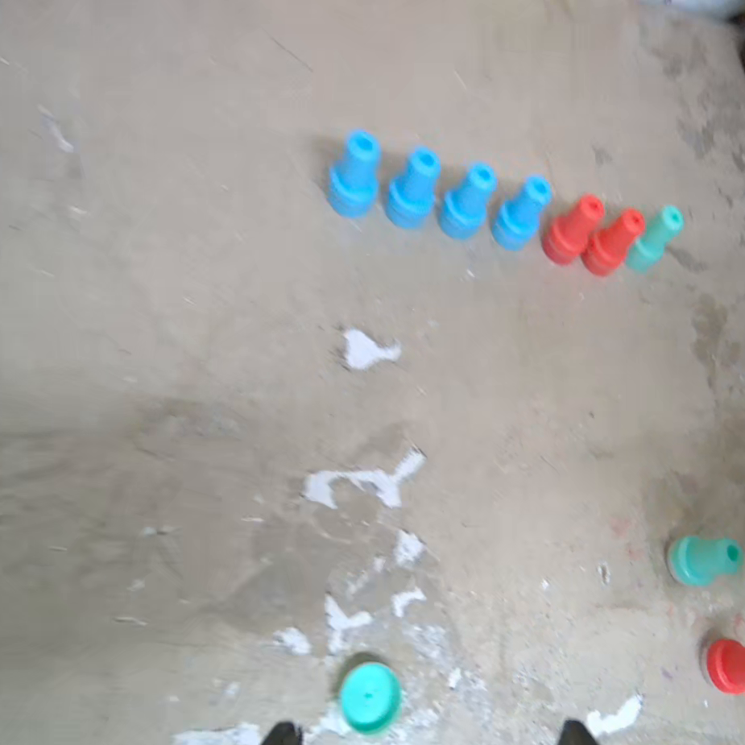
Input: Does the teal cap at (373,692) have a width larger than 0.4 in? True or false?
Output: true
Input: Check which of the teal cap at (373,692) and the red cap at (610,242) is farther from the camera.
Output: the red cap
